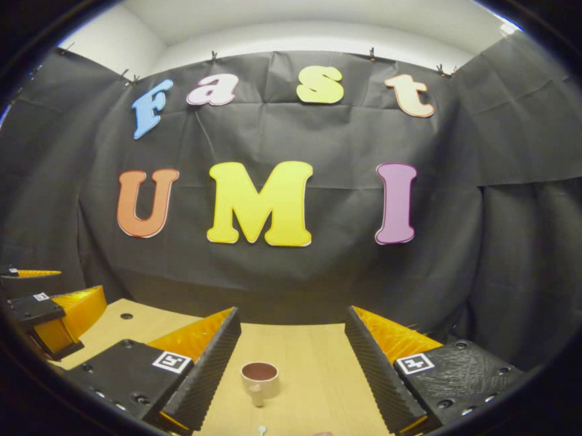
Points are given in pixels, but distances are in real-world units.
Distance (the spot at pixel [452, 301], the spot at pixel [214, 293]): 92.2 centimetres
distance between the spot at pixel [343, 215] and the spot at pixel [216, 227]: 42.2 centimetres
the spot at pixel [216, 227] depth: 69.3 centimetres
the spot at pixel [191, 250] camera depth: 68.2 centimetres
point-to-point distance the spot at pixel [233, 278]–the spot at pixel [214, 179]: 39.4 centimetres
